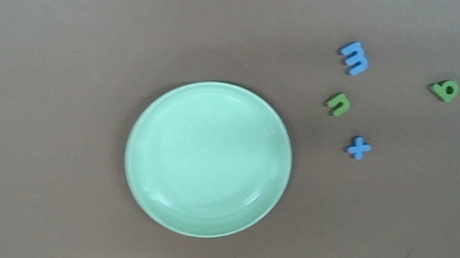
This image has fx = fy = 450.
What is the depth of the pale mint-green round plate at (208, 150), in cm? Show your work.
Actual span ≈ 20.1 cm
Edges: (125, 159), (290, 159)
Span in pixels = 290 - 125 = 165 px
Distance from the camera = focal length · actual span / span in pixels = 450 · 20.1 / 165 = 54.8 cm
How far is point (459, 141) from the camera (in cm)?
58.5
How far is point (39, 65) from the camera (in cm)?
52.3
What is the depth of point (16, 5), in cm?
50.4
